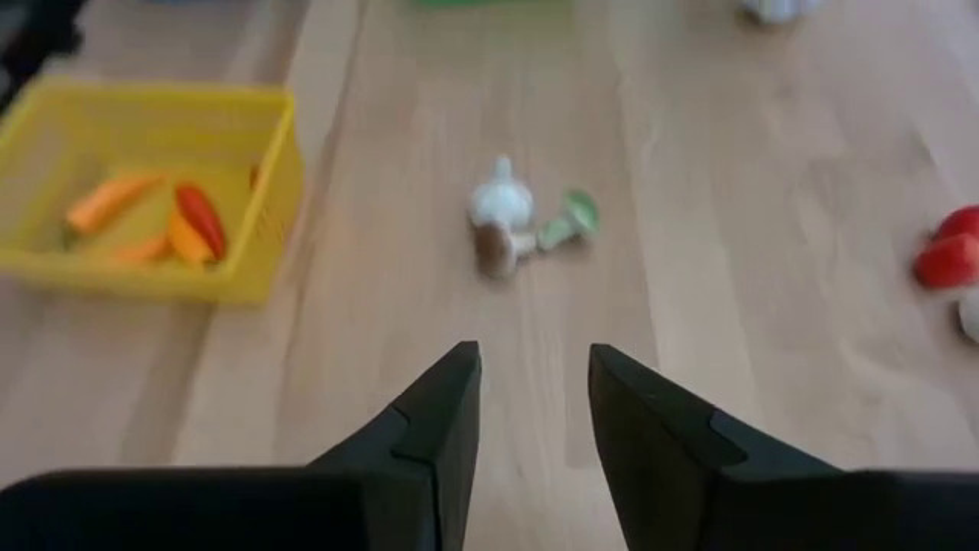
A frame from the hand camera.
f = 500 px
Which direction, right or left, do you sweep the carrot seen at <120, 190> to get it closer to the gripper, as the camera sees it?
[1] left
[2] right
Answer:
2
Which side edge of the frame is the carrot closest to: right or left?
[1] right
[2] left
Answer:
2
To centre the red pepper seen at <195, 205> in the next shot, should the wrist yaw right or left?
[1] left
[2] right
Answer:
1
